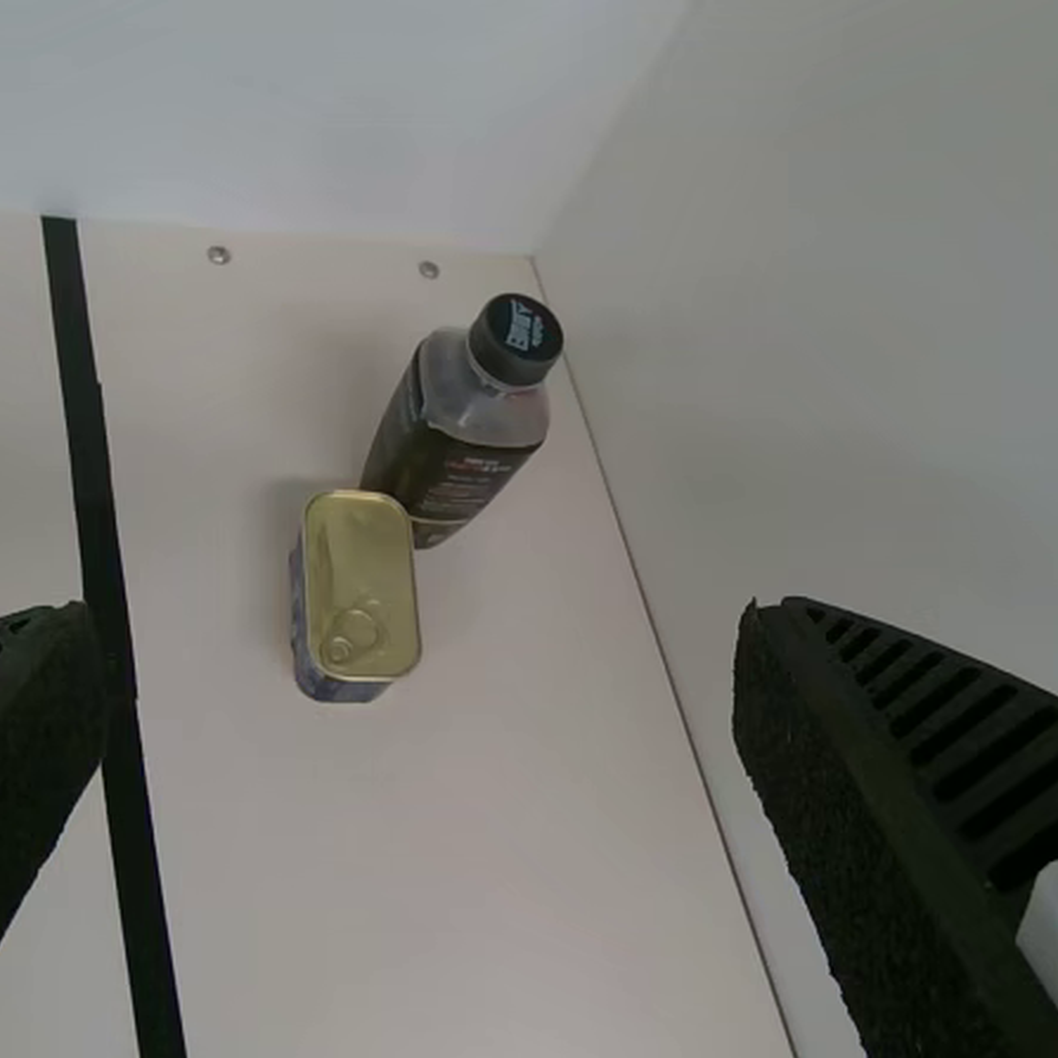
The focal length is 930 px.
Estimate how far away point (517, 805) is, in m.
0.490
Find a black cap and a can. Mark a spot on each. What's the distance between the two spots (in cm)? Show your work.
Black cap: pixel (514, 332), depth ≈ 40.7 cm
Can: pixel (356, 637), depth ≈ 44.6 cm
Gap across the image ≈ 15.5 cm
Depth gap = 44.6 - 40.7 = 3.9 cm
Total distance = sqrt(gap across the image^2 + depth gap^2) = sqrt(15.5^2 + 3.9^2) = 16.0 cm
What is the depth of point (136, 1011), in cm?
38.4
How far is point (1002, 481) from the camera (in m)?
0.380
